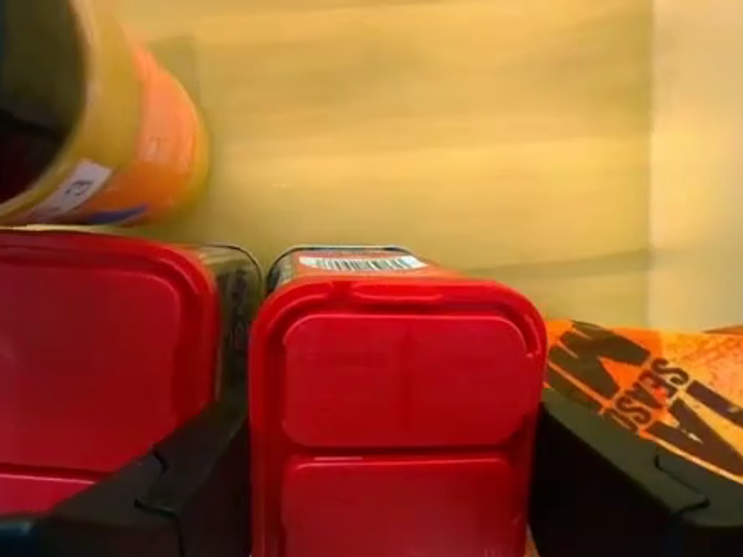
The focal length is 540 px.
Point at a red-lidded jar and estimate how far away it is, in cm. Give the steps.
Location: (397, 439)
Endpoints: (251, 425), (534, 425)
Apparent size = 534 - 251 = 283 px
Physical size ≈ 4.2 cm
Depth = focal length × physical size / apparent size = 540 × 4.2 / 283 = 8.0 cm
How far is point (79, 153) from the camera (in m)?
0.083
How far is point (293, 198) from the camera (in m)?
0.166
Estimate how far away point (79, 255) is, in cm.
8.7
